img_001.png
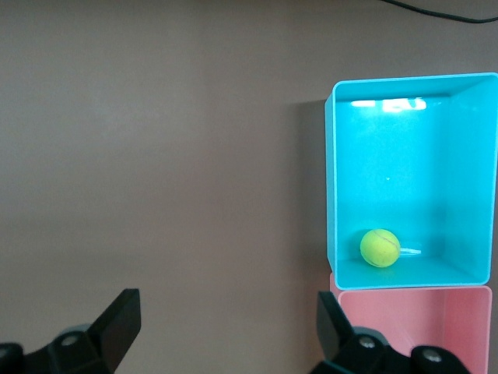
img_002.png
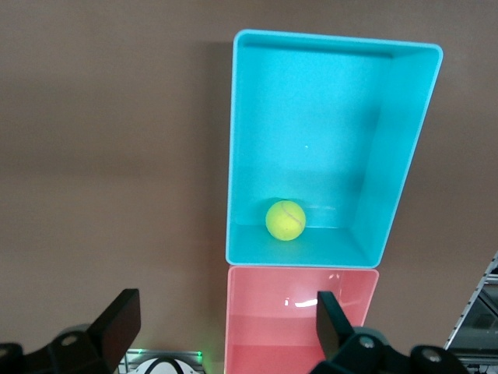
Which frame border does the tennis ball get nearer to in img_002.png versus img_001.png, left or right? left
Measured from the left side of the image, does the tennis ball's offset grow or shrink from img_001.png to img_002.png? shrink
